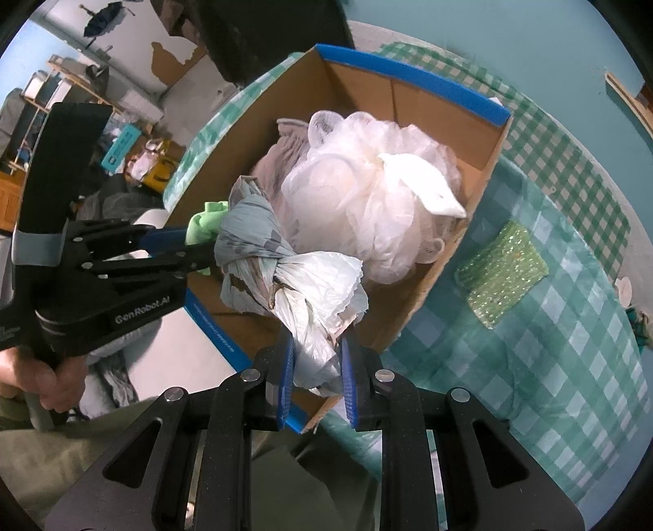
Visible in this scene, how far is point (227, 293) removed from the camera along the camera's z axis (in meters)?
0.131

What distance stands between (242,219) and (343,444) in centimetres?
26.5

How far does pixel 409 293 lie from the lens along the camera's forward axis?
0.775 feet

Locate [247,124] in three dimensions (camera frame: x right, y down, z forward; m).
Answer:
(-0.072, -0.146, 0.227)

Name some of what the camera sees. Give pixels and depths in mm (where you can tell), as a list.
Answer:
- knotted bag (294,270): 117 mm
- tablecloth (551,368)

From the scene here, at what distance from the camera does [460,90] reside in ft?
0.503

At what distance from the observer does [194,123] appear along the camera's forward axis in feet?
4.894

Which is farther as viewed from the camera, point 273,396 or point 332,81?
point 332,81

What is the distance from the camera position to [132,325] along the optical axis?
8.9 cm

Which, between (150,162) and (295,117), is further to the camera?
(150,162)

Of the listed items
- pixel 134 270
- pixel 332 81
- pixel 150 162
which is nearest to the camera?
pixel 134 270

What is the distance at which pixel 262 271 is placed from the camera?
120 millimetres

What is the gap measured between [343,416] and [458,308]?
17.0cm

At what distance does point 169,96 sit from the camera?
1776 mm

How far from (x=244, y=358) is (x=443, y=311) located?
0.637 ft

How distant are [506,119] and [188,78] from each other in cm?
275.1

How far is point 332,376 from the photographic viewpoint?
4.17 inches

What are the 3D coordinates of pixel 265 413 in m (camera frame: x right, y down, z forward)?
(-0.015, 0.045, 0.065)
